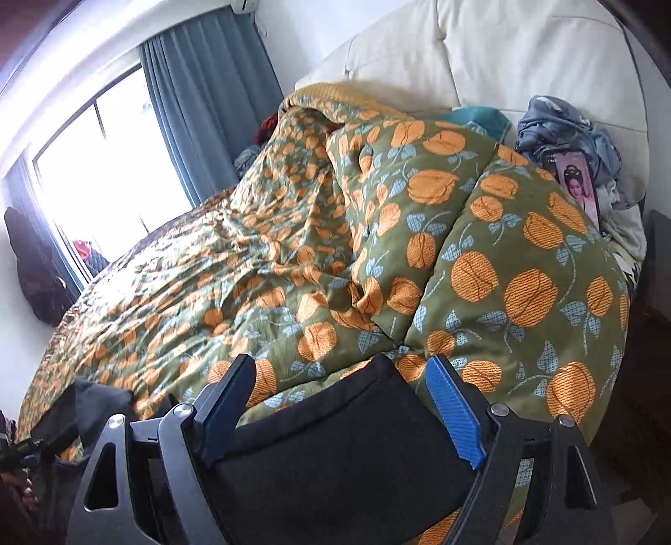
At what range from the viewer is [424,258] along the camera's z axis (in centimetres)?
21.1

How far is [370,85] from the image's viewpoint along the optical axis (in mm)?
614

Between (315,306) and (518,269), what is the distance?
0.682 feet

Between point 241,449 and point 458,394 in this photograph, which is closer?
point 458,394

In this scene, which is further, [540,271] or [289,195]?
[289,195]

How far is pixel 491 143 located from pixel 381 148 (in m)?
0.150

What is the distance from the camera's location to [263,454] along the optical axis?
0.544ft

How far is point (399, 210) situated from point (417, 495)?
0.794 ft

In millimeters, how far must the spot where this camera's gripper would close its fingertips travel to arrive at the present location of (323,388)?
95

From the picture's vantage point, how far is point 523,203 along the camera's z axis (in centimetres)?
17.0

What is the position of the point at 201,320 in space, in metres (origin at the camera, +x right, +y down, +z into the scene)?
(-0.229, 0.053, 0.388)

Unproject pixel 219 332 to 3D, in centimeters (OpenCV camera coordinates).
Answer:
(-17.9, 6.6, 35.8)

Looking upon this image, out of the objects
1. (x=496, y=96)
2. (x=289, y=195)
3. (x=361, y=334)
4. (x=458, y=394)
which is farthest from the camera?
(x=289, y=195)

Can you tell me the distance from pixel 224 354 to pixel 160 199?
266.7cm

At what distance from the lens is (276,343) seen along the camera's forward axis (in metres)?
0.273

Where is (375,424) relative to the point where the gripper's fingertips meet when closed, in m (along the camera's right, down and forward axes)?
(0.025, 0.059, 0.033)

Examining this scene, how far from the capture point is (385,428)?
15.7 centimetres

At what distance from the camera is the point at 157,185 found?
1.999 m

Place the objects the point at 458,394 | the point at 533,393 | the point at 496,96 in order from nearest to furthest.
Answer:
the point at 458,394, the point at 533,393, the point at 496,96

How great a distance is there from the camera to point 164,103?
4.700 ft

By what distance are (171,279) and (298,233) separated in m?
0.390

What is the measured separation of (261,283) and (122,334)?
1.325ft

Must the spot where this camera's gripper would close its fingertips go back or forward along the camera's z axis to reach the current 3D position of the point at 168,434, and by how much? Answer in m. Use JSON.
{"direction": "back", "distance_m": 0.075}

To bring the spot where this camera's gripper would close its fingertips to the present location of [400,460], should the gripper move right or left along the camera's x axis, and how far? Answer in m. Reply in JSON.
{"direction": "right", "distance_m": 0.038}

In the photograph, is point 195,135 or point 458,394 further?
point 195,135

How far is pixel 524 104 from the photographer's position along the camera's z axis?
29.4 cm

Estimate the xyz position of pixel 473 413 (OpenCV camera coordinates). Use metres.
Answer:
(0.044, 0.041, 0.069)
